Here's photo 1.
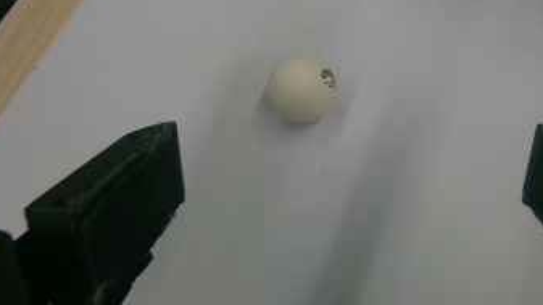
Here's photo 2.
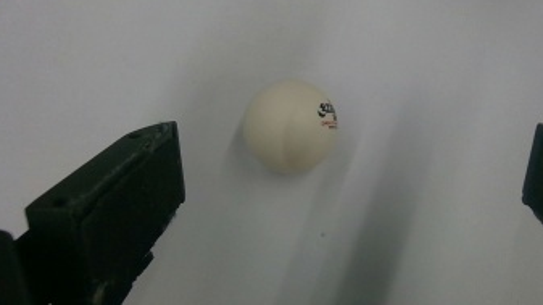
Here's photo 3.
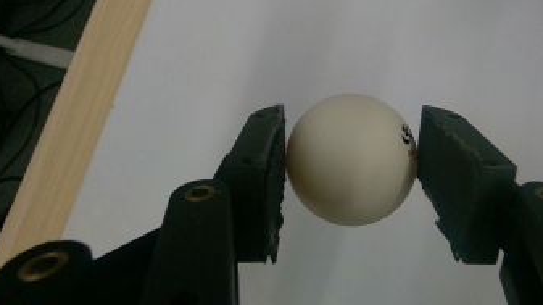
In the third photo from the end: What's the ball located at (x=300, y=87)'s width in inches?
Around 1.4 inches

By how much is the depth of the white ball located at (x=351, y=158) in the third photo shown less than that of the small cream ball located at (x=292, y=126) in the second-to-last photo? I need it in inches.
2.3 inches

